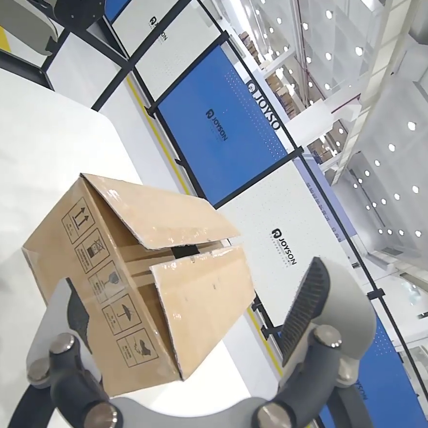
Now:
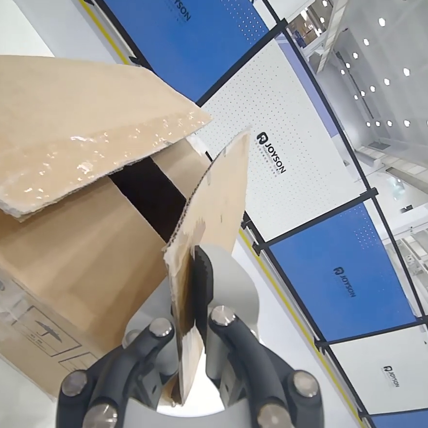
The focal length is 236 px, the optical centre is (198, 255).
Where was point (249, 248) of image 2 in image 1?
[257, 330]
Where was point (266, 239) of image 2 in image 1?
[275, 325]
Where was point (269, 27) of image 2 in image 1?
[287, 151]
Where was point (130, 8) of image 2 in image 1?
[182, 124]
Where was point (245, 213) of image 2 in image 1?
[257, 296]
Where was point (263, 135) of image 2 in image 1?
[277, 231]
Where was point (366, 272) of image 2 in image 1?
[379, 379]
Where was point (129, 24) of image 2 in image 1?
[180, 135]
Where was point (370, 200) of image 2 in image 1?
[377, 300]
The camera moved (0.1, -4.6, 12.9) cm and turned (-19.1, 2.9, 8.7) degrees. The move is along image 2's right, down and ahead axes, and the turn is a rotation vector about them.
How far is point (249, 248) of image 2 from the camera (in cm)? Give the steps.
Match in image 1: (257, 330)
Lens distortion: small
With the camera's turn undone = (257, 330) rotated by (19.1, -2.9, -8.7) degrees = (247, 241)
Disparity in y = 241 - 248 = -7 px, too small to triangulate
Estimated depth ~ 241.7 cm
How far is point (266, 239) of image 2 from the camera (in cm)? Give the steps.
Match in image 1: (275, 325)
Lens distortion: small
With the camera's turn undone = (275, 325) rotated by (19.1, -2.9, -8.7) degrees = (263, 233)
Disparity in y = 233 - 239 = -6 px, too small to triangulate
Estimated depth ~ 256.7 cm
